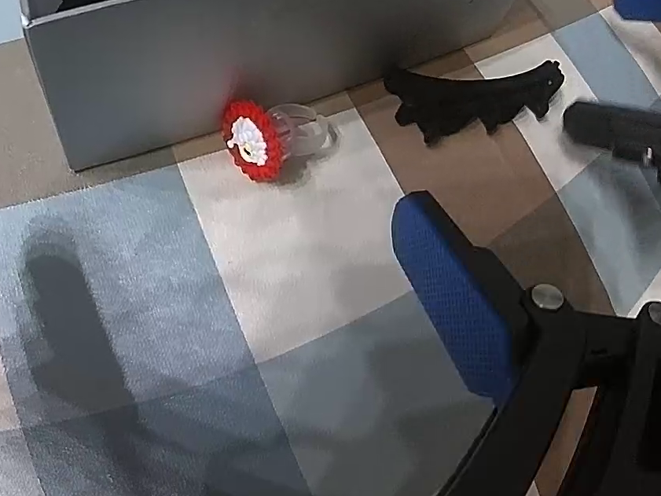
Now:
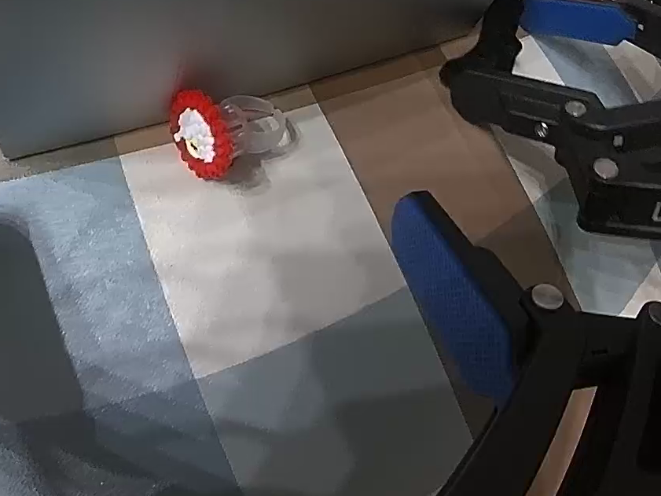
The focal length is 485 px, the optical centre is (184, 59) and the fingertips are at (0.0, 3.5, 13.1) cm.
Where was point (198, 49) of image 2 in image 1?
[248, 63]
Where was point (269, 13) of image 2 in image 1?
[311, 28]
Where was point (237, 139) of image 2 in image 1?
[286, 143]
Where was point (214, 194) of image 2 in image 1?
[266, 195]
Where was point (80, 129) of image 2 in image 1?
[141, 140]
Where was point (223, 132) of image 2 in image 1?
[274, 137]
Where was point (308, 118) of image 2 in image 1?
[347, 121]
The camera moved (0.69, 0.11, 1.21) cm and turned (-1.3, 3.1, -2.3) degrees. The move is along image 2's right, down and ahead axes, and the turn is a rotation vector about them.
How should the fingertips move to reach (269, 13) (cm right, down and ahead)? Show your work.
In image 1: (311, 28)
Lens distortion: too large to triangulate
Depth by eye ~ 11.3 cm
Right of the camera = (x - centre x) * depth / focal length = (269 - 184) * 11.3 / 485 = 2.0 cm
Down from the camera = (y - centre y) * depth / focal length = (13 - 59) * 11.3 / 485 = -1.1 cm
From the fingertips = (right, down, depth) - fingertips = (2.0, -1.1, 11.3) - (0.0, 3.5, 13.1) = (2.0, -4.6, -1.8) cm
Between the fingers? no
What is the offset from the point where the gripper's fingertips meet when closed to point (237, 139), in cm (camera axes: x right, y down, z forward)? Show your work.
In image 1: (286, 143)
Lens distortion: too large to triangulate
Depth by eye ~ 12.8 cm
Right of the camera = (x - centre x) * depth / focal length = (237 - 184) * 12.8 / 485 = 1.4 cm
Down from the camera = (y - centre y) * depth / focal length = (139 - 59) * 12.8 / 485 = 2.1 cm
From the fingertips = (right, down, depth) - fingertips = (1.4, 2.1, 12.8) - (0.0, 3.5, 13.1) = (1.4, -1.4, -0.3) cm
Between the fingers? maybe
